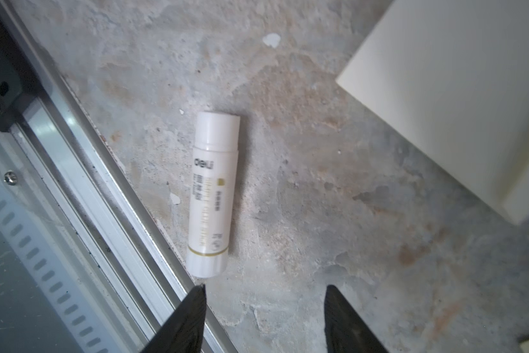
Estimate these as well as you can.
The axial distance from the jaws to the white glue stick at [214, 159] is 5.2 cm.
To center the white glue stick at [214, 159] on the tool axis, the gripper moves 2.5 cm to the left and 4.0 cm up.
